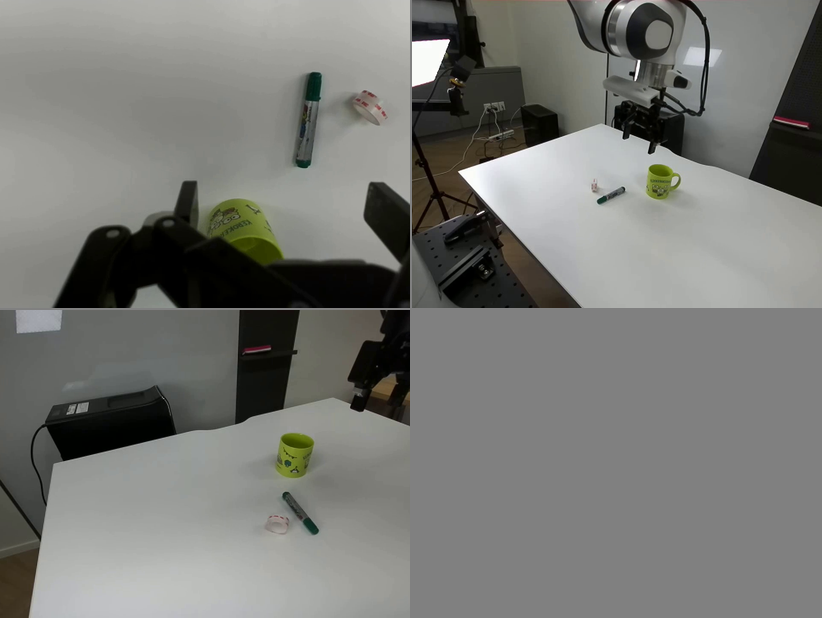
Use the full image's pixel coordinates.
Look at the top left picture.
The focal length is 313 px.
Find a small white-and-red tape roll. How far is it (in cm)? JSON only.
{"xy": [370, 106], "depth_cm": 36.3}
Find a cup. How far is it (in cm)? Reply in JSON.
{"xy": [240, 222], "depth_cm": 36.0}
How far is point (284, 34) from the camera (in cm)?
36.7
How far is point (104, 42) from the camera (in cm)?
35.1
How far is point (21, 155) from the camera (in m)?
0.381
